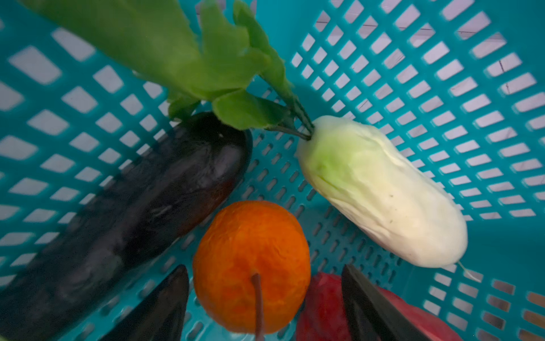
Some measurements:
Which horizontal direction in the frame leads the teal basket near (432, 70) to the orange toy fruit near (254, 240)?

left

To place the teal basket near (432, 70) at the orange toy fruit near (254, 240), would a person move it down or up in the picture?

down

